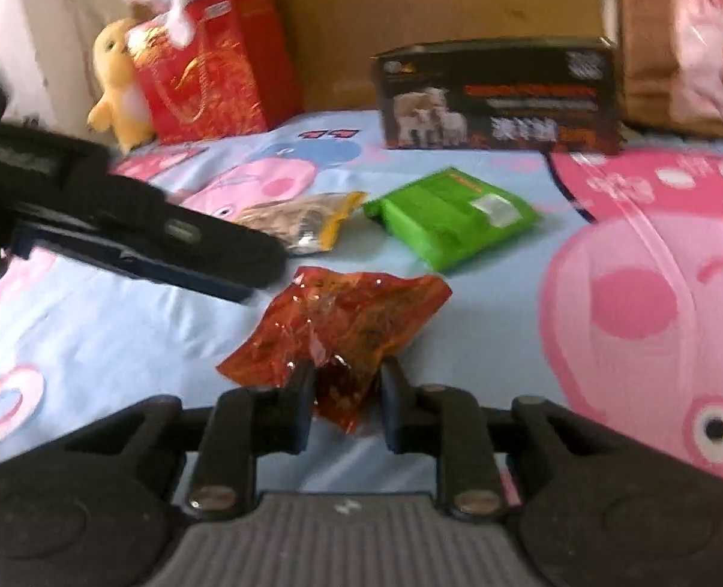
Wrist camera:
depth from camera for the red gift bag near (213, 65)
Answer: 19.3 inches
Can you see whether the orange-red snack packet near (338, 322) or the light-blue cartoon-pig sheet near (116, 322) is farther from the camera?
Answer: The light-blue cartoon-pig sheet
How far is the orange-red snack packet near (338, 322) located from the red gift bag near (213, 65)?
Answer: 19.2 inches
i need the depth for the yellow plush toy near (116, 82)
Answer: 21.9 inches
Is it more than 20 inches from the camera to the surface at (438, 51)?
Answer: No
